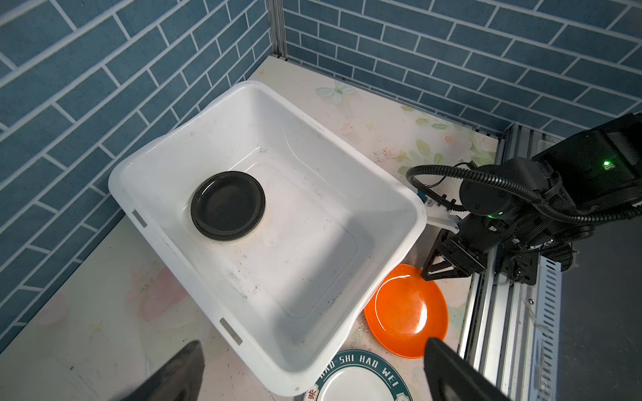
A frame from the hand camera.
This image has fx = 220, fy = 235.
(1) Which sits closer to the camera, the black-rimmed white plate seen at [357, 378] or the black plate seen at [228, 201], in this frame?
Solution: black-rimmed white plate
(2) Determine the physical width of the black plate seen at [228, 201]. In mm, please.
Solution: 147
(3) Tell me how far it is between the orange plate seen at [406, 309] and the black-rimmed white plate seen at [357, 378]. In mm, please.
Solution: 141
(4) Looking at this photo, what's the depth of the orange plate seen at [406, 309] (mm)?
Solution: 419
